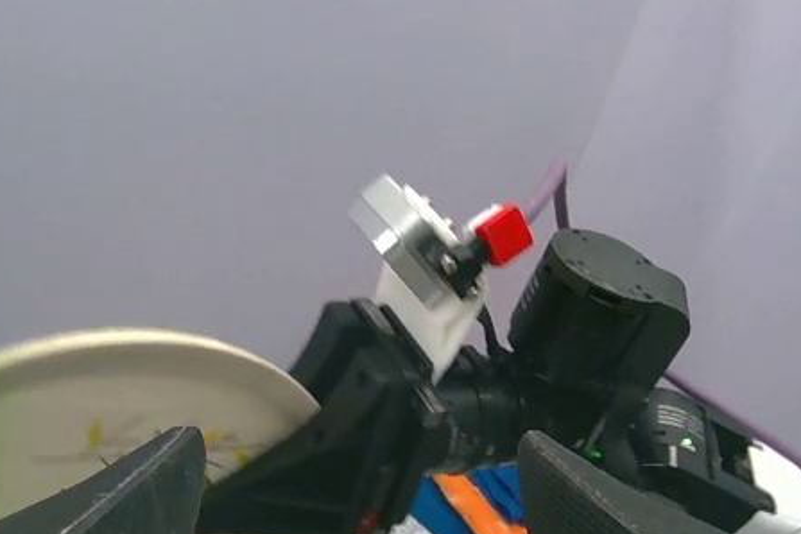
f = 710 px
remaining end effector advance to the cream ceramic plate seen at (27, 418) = 61mm.
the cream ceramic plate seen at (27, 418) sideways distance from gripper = Left 118mm.
